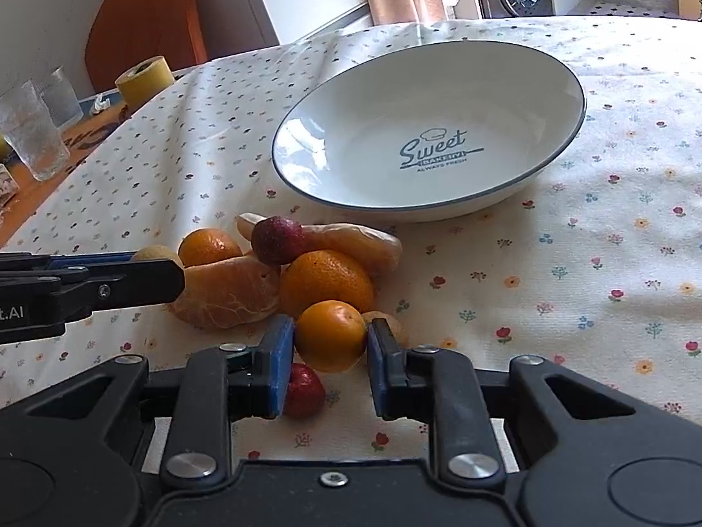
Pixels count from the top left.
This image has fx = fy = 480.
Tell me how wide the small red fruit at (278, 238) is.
~0.027 metres.
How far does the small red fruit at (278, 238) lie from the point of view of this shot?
~0.225 metres.
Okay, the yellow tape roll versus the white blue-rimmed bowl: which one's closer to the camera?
The white blue-rimmed bowl.
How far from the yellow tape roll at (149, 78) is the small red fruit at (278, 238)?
~0.490 metres.
